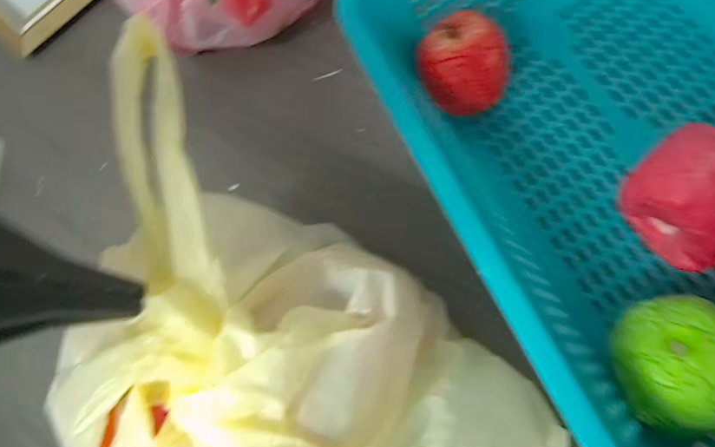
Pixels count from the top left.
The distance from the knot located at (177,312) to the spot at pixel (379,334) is 88 mm.
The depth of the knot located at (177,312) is 265 mm.
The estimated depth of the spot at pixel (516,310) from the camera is 281 mm.
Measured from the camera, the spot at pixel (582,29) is 413 mm away.
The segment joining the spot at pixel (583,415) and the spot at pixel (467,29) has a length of 236 mm.
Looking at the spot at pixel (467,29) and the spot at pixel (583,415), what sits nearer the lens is the spot at pixel (583,415).
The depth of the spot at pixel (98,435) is 282 mm.
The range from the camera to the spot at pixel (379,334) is 272 mm.
